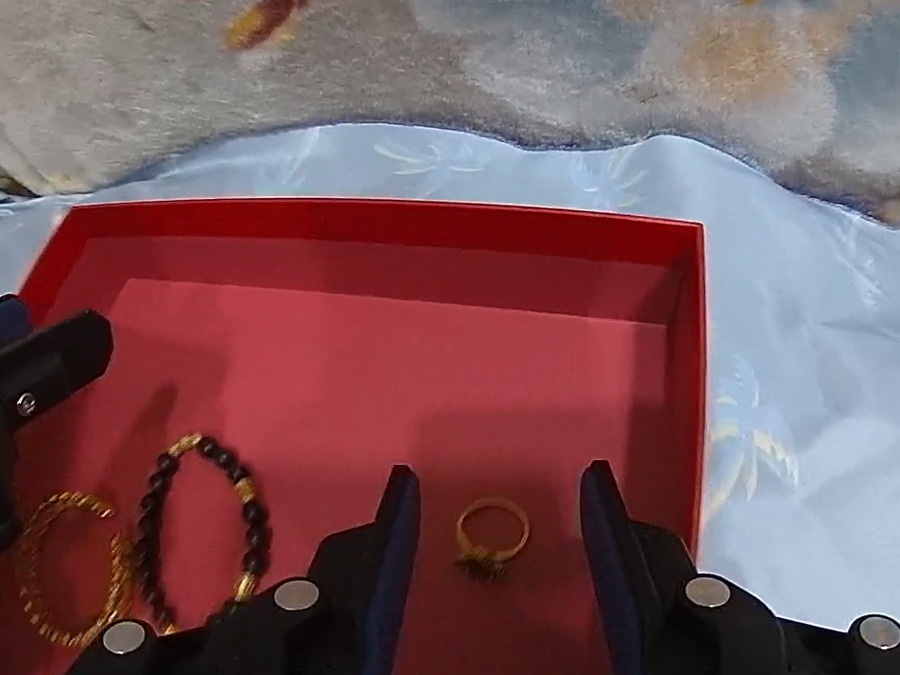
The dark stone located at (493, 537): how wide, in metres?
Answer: 0.021
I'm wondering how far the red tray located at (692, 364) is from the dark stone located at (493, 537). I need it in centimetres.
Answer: 7.2
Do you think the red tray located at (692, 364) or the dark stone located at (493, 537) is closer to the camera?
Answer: red tray
